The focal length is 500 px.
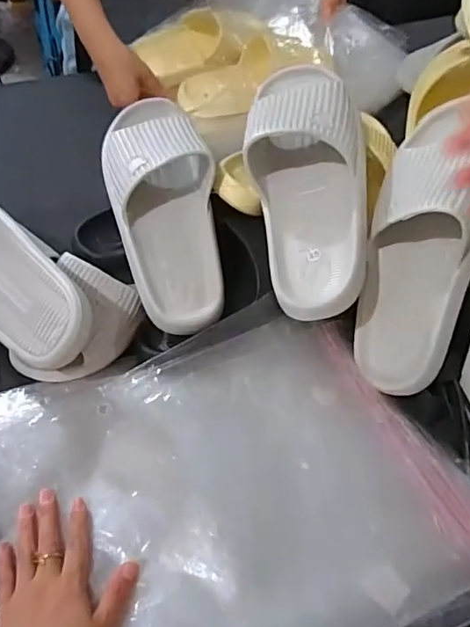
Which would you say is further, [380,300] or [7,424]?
[380,300]

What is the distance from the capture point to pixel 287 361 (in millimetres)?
507

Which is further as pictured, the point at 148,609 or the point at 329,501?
the point at 329,501

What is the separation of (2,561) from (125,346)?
23.4 cm

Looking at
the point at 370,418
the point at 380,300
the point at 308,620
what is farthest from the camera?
the point at 380,300

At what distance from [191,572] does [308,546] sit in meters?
0.103

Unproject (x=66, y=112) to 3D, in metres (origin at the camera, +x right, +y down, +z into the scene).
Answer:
(-0.288, -0.337, 0.864)

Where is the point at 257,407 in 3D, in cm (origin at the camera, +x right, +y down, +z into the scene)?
(2.2, 9.4, 48.2)

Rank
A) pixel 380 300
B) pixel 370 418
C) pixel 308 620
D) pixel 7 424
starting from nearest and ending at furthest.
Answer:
pixel 308 620 < pixel 7 424 < pixel 370 418 < pixel 380 300

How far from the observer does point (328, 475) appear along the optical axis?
0.453 m

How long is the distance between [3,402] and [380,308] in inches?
15.64

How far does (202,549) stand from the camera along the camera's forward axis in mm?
404

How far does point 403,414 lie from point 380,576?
161 millimetres

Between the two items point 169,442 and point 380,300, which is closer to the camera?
point 169,442

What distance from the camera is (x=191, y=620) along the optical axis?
1.206 ft

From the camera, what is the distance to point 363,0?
139.3cm

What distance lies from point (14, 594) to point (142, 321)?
283 millimetres

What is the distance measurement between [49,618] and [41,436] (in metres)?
0.157

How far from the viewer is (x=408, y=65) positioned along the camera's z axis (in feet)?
2.602

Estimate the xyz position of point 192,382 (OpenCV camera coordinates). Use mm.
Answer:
(-43, 71, 490)

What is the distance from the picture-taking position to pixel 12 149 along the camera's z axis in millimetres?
796

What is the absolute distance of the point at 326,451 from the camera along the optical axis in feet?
1.523

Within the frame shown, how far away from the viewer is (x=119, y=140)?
565 millimetres
